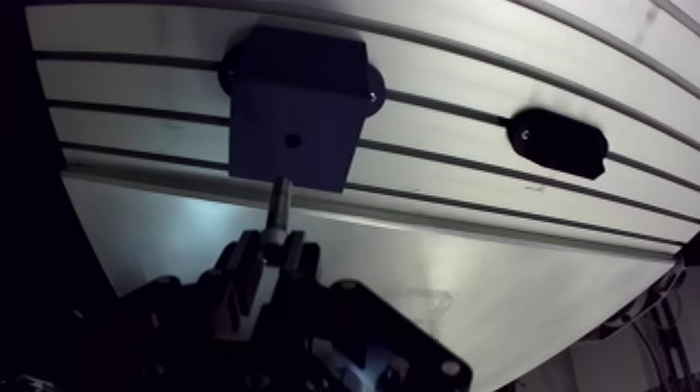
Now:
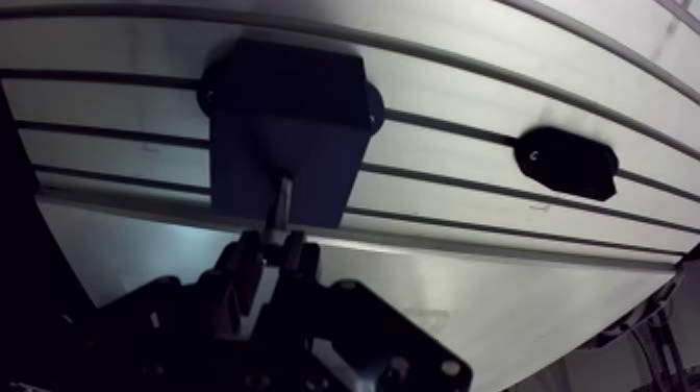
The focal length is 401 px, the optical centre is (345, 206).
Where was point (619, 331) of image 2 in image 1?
[621, 322]
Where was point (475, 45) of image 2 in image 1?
[467, 31]
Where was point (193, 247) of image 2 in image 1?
[210, 224]
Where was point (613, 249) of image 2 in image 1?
[610, 235]
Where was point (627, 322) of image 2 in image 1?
[628, 313]
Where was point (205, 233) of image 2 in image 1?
[223, 208]
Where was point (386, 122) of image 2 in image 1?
[387, 102]
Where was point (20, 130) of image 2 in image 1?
[51, 109]
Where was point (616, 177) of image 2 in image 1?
[606, 159]
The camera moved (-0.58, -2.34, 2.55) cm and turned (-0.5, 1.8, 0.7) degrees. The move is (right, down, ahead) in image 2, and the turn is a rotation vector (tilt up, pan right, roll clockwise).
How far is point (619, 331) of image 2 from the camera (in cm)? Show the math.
Same point in image 1: (621, 322)
Lens distortion: too large to triangulate
Depth ≈ 55.1 cm
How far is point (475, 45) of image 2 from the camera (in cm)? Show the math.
Same point in image 1: (467, 31)
Lens distortion: too large to triangulate
Depth ≈ 21.5 cm
